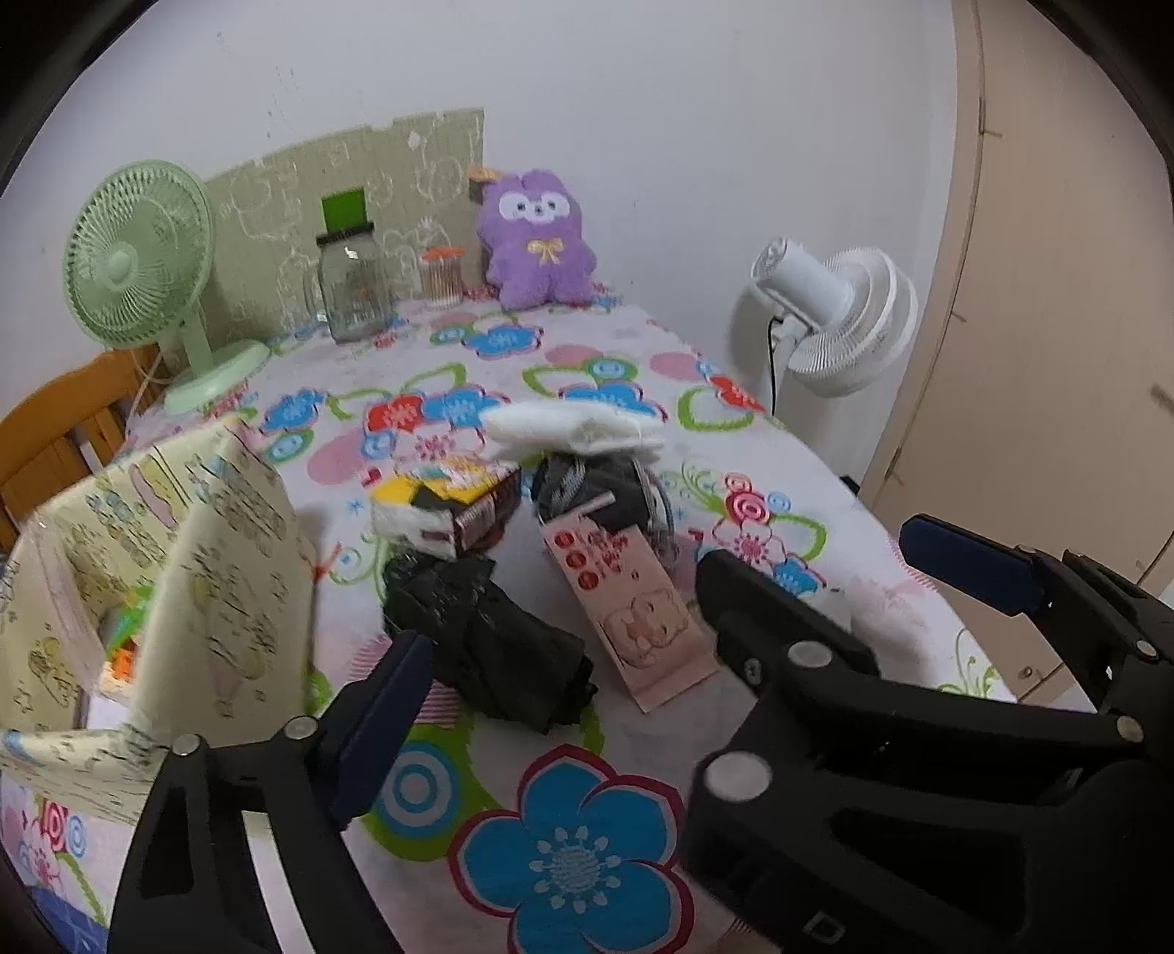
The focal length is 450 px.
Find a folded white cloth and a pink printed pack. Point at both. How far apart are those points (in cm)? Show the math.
Folded white cloth: at (573, 434), depth ≈ 20.6 cm
Pink printed pack: at (632, 602), depth ≈ 18.7 cm
Difference in the image plane ≈ 7.8 cm
Depth difference = 20.6 - 18.7 = 1.9 cm
Straight-line distance = √(difference in the image plane² + depth difference²) = √(7.8² + 1.9²) = 8.0 cm
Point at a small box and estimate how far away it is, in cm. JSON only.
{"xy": [448, 507], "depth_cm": 19.2}
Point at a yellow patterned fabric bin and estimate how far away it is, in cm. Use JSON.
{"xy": [206, 558], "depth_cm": 10.8}
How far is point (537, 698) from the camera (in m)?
0.153
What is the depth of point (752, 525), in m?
0.246
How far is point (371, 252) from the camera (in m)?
0.413
